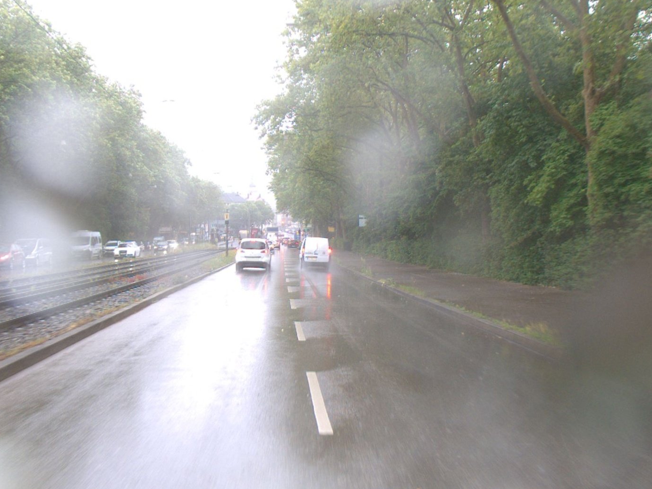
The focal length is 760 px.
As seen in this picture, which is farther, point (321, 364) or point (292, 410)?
point (321, 364)

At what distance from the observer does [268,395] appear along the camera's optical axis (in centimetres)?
778

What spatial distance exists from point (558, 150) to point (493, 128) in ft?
7.56

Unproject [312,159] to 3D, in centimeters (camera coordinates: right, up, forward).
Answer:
(-117, 719, 6758)

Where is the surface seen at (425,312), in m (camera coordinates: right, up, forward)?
(2.27, -1.49, 17.51)

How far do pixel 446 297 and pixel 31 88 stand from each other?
3568 cm

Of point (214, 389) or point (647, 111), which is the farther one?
point (647, 111)

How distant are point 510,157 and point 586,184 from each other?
3851mm

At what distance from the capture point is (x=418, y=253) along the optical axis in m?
45.3

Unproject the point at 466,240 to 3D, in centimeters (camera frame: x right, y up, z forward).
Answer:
(635, 20, 3463)

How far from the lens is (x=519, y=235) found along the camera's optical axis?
2594 cm

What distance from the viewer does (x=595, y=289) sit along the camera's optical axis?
65.7 ft

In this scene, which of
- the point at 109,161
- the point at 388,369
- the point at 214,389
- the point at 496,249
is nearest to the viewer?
the point at 214,389

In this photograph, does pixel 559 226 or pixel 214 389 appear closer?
pixel 214 389

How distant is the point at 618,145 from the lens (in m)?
17.8

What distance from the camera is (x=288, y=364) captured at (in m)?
9.69

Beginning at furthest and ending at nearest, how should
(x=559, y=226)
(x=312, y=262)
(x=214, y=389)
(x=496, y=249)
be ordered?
(x=312, y=262) → (x=496, y=249) → (x=559, y=226) → (x=214, y=389)

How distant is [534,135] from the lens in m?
24.1

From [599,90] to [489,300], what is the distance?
648cm

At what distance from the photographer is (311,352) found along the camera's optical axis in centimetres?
1081

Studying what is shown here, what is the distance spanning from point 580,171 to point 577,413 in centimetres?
1613

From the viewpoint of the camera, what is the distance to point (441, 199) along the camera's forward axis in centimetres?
3830

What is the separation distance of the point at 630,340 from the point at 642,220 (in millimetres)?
6800
